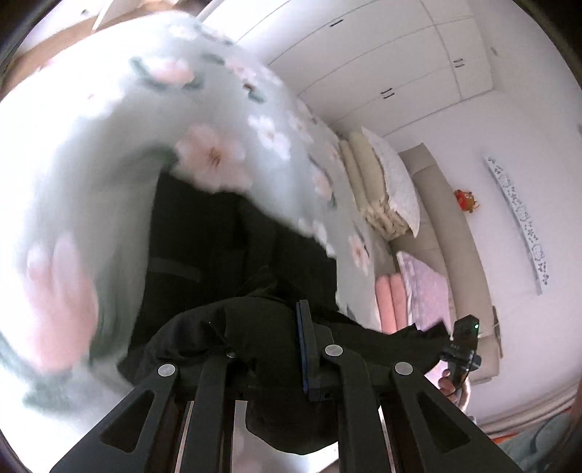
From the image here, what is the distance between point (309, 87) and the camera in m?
1.689

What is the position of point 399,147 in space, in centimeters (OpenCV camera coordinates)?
(121.0, -106.9, 202.2)

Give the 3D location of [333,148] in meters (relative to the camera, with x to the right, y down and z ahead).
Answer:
(0.293, -0.617, 1.285)

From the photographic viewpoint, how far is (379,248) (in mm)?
1262

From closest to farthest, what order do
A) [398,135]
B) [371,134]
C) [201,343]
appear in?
1. [201,343]
2. [371,134]
3. [398,135]

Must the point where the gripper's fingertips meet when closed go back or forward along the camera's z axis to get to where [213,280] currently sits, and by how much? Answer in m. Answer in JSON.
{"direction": "forward", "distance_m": 0.174}

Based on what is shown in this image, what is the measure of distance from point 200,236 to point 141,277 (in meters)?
0.108

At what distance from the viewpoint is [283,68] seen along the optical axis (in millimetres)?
1509

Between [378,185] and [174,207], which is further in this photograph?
[378,185]

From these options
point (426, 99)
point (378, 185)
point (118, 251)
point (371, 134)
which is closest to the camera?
point (118, 251)

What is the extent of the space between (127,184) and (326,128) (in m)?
1.404

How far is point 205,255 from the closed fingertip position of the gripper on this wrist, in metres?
0.218

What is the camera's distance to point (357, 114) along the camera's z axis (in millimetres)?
1932

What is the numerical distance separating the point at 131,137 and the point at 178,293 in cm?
28.2

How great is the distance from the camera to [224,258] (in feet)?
1.092

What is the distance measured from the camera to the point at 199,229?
0.322 metres

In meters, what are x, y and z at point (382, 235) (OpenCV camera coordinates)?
(0.642, -0.079, 1.411)

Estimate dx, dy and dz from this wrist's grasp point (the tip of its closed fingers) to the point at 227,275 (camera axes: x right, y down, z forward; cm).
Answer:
(-8.6, 0.7, 19.0)

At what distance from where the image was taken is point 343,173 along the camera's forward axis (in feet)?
4.061

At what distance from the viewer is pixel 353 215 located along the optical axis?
1093 millimetres

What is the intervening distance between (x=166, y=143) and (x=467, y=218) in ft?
6.251

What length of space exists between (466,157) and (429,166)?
51.2 centimetres

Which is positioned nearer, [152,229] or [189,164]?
[152,229]

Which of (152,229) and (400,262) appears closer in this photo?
(152,229)

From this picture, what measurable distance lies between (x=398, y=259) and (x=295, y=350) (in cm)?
102.5

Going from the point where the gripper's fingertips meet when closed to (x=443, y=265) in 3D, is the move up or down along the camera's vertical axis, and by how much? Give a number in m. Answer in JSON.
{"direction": "down", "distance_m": 0.082}

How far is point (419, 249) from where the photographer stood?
134.4cm
